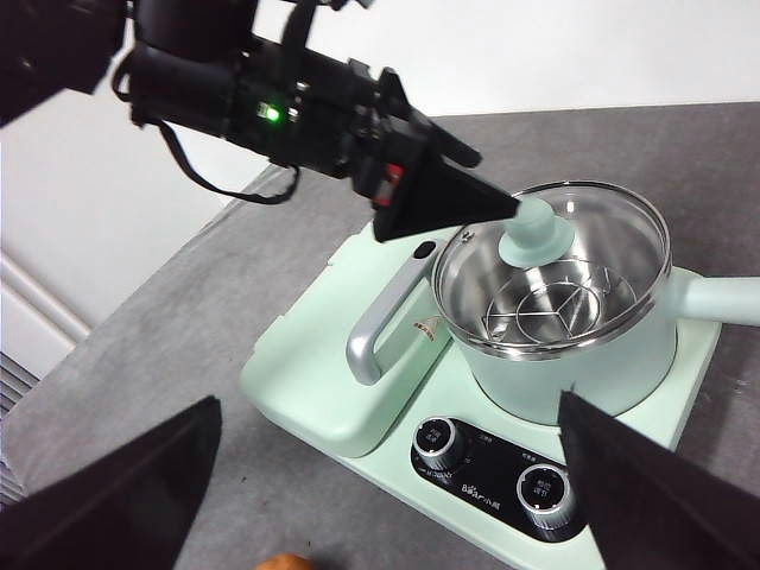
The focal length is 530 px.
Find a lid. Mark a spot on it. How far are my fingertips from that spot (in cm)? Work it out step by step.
Where the fingertips would meet: at (393, 411), depth ≈ 12.3 cm
Lid: at (571, 291), depth ≈ 39.7 cm
Ahead = object depth - fingertip depth = 39.7 - 12.3 = 27.4 cm
Right of the fingertips ≈ 13.4 cm
Down from the fingertips ≈ -2.3 cm
Total distance = √(ahead² + right² + down²) = √(27.4² + 13.4² + (-2.3)²) = 30.6 cm
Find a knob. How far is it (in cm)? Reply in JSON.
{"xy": [544, 493], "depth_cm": 33.0}
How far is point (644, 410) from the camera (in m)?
0.36
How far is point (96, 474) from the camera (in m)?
0.09
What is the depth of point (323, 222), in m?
0.82
